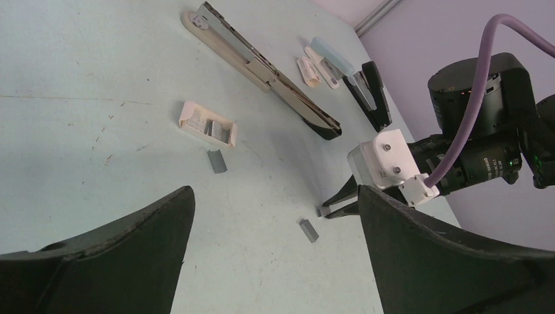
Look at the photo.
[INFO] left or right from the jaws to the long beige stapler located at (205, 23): left
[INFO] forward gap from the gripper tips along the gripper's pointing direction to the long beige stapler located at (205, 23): 30cm
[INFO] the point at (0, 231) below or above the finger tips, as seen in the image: below
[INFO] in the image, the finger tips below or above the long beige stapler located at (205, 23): below
